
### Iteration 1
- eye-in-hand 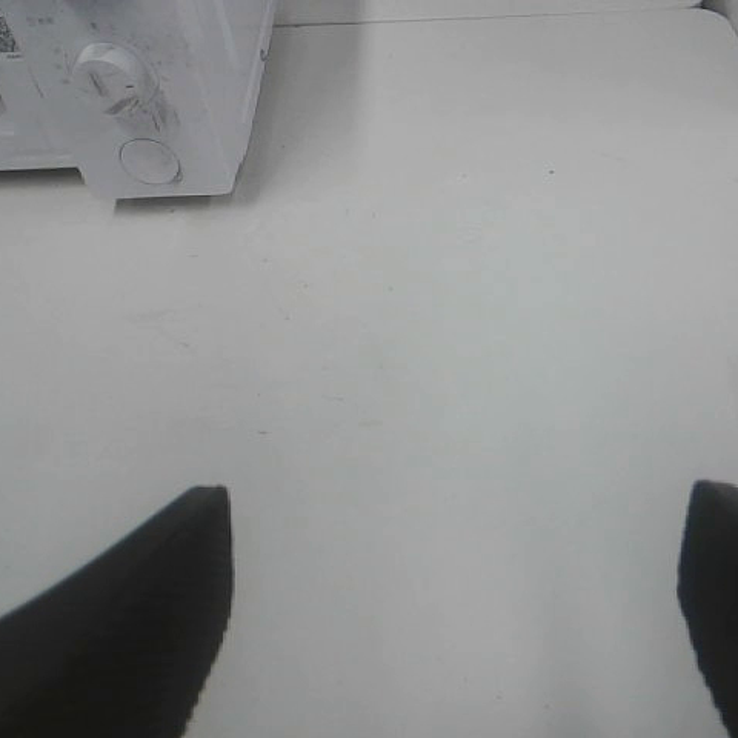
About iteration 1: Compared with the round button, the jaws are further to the right in the image.

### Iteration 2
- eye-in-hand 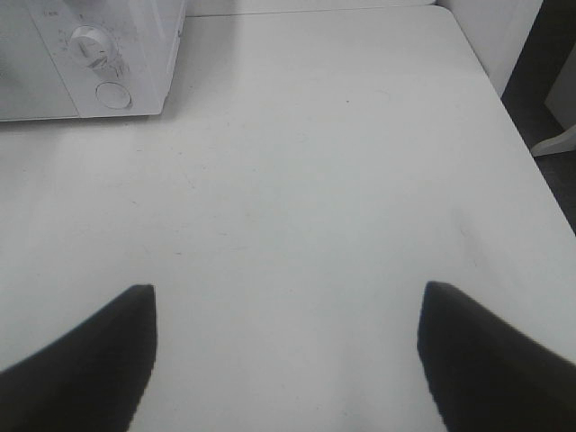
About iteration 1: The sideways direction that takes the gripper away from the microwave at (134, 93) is right.
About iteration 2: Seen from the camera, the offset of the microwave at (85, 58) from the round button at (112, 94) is 0.2 inches to the left, 0.9 inches up and 2.1 inches back.
